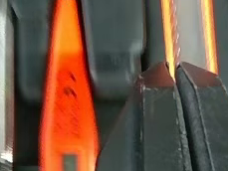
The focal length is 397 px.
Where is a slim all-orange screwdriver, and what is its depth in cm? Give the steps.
Position in the image: (66, 134)
Opposite edges: (44, 105), (92, 105)
Size in pixels = 92 - 44 = 48 px
Physical size ~ 1.5 cm
Distance = focal length * physical size / size in pixels = 397 * 1.5 / 48 = 12.4 cm
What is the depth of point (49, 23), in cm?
12.4
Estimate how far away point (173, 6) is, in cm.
13.0
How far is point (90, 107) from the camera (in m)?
0.122
